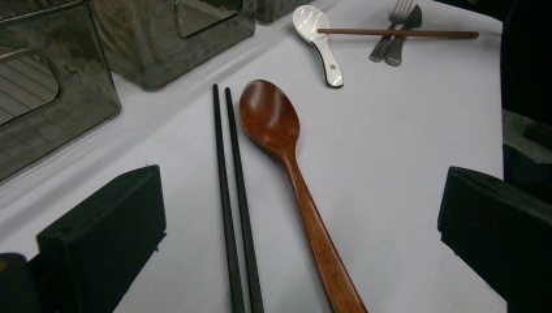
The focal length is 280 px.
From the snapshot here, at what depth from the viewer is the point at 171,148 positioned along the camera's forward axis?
7.35 inches

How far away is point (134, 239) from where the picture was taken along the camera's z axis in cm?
6.9

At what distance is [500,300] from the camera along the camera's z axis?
144mm

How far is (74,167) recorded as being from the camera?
0.167 metres

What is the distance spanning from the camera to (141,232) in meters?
0.072

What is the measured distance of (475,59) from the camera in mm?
343

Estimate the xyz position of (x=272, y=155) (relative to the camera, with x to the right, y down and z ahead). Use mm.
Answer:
(-1, 0, 190)

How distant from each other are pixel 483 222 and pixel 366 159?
0.439 feet

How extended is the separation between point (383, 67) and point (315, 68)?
0.257 feet

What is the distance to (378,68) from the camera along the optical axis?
0.296m

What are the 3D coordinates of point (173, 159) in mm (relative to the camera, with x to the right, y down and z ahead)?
(-65, 2, 180)

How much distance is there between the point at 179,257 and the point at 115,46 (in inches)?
6.45

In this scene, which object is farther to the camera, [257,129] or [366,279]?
[257,129]

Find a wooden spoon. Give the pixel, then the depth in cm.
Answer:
(287,162), 17.6 cm

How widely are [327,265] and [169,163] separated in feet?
0.365

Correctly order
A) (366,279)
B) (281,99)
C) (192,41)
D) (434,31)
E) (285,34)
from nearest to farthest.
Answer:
(366,279)
(281,99)
(192,41)
(285,34)
(434,31)

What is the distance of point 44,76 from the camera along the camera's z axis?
0.209 metres

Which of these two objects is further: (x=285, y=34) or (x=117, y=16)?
(x=285, y=34)
